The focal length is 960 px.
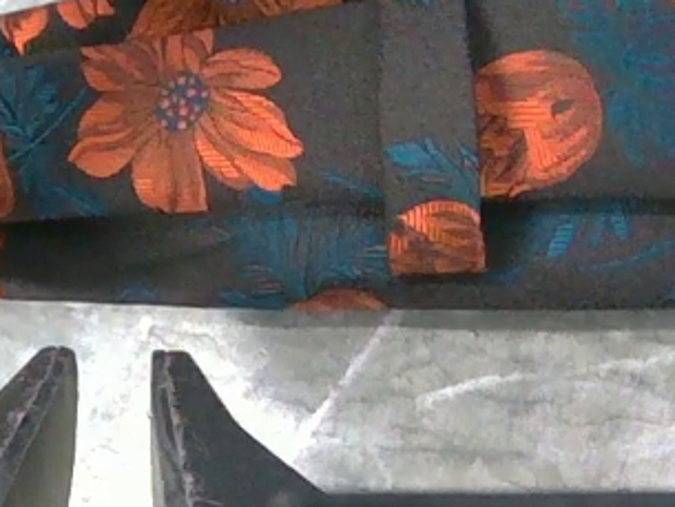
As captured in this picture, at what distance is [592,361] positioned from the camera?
0.158 metres

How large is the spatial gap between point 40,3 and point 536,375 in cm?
12.0

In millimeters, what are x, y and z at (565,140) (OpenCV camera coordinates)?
(31, -16, 145)

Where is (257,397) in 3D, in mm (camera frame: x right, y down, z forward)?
(-15, 26, 175)

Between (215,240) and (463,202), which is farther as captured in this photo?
(215,240)

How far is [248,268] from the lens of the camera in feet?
0.546

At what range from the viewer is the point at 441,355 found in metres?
0.165

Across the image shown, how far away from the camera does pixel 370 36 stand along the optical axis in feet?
0.496

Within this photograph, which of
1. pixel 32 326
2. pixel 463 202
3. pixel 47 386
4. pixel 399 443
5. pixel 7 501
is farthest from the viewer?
pixel 32 326

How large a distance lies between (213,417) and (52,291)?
82mm

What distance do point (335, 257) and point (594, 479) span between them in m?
0.052

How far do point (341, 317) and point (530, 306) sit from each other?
0.032 meters

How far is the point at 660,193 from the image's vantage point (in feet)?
0.475

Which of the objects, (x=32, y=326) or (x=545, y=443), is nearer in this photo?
(x=545, y=443)

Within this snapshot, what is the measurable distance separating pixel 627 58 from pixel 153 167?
7.5 centimetres

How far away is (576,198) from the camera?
0.148 meters

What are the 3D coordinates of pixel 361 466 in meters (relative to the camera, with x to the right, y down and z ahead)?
(0.003, 0.037, 0.169)

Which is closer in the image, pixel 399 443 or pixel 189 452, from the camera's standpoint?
pixel 189 452

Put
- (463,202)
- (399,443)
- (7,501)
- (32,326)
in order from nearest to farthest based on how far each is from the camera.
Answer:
(7,501) < (463,202) < (399,443) < (32,326)

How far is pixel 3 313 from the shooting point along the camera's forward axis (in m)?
0.192

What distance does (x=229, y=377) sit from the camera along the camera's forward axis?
0.581 ft

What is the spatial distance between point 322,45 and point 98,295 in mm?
63

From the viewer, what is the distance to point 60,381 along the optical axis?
0.426 ft
